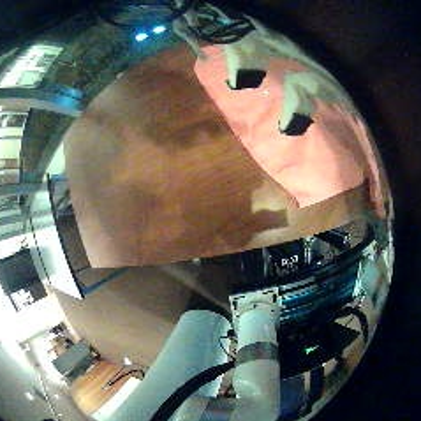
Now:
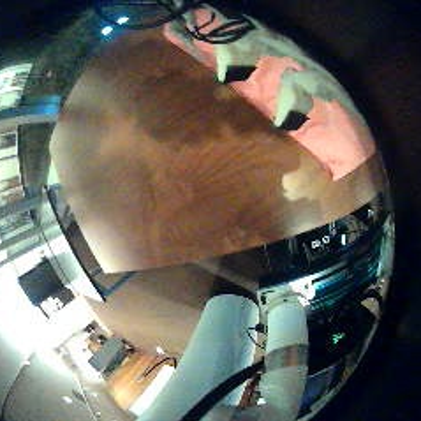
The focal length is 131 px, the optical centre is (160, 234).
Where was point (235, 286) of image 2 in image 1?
[208, 302]
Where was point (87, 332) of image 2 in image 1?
[54, 333]
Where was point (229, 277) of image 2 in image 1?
[203, 292]
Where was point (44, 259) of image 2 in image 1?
[25, 249]
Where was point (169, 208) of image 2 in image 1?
[164, 215]
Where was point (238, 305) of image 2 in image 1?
[211, 320]
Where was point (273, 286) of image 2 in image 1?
[245, 293]
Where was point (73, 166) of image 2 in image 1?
[82, 163]
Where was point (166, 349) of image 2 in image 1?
[134, 361]
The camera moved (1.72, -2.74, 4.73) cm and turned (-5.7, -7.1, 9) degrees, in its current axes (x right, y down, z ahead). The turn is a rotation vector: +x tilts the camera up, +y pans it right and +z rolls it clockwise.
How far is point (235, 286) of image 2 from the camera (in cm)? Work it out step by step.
Same point in image 1: (208, 302)
Lens distortion: too large to triangulate
Depth by eye: about 101.2 cm
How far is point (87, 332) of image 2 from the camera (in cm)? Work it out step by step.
Same point in image 1: (54, 333)
Lens distortion: too large to triangulate
Depth by eye: about 541.9 cm
